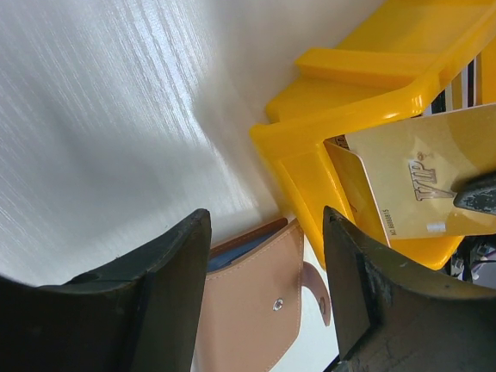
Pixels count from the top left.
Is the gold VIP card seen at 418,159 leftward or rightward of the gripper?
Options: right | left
right
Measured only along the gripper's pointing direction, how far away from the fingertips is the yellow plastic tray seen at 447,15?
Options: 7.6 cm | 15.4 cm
7.6 cm
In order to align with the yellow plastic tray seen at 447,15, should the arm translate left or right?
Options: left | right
right
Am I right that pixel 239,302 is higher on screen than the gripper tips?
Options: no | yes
no
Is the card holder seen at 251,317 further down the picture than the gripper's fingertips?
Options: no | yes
yes
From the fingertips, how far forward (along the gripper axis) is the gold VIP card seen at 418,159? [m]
0.015 m.
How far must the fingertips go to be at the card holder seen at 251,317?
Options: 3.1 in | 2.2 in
3.1 in
